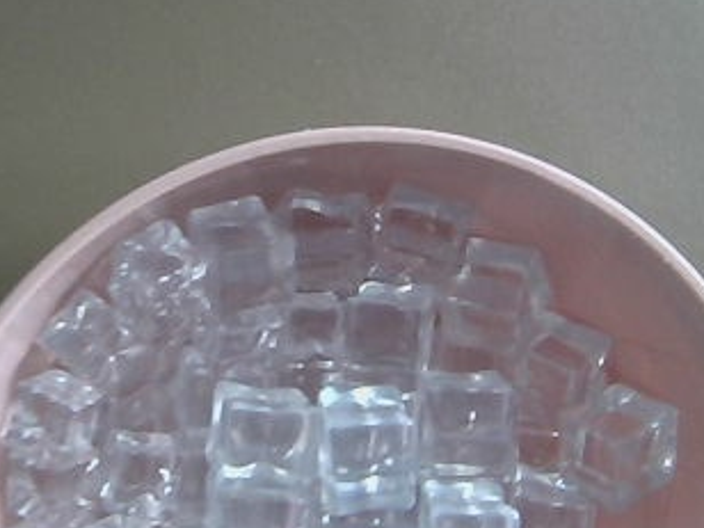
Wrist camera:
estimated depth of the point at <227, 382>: 279 mm
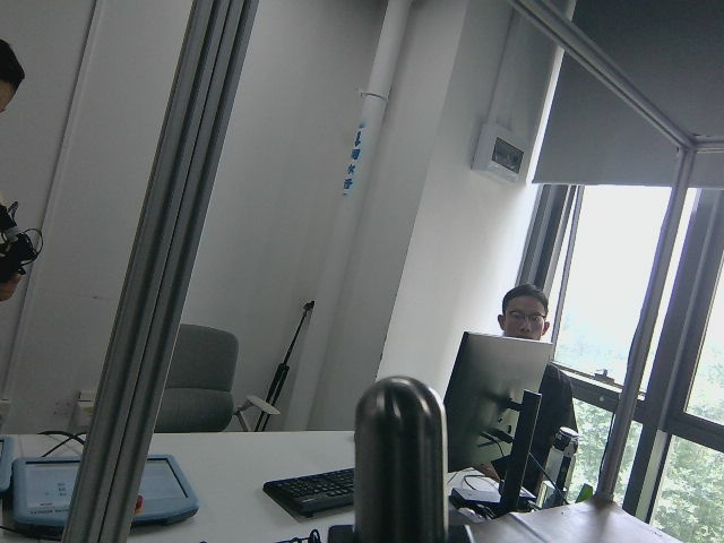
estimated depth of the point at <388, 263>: 2589 mm
